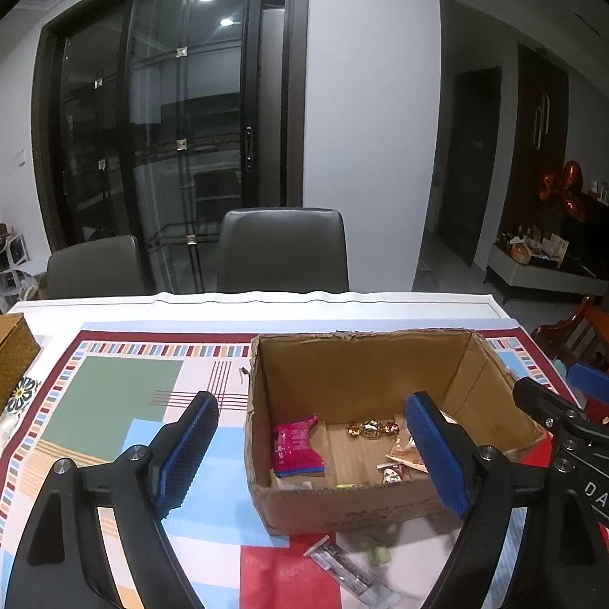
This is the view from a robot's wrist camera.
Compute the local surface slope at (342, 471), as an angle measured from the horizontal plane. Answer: About 2 deg.
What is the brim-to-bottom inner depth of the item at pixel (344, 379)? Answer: About 14cm.
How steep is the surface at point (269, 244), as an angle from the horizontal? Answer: About 64 deg.
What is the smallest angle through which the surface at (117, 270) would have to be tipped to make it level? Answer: About 61 deg.
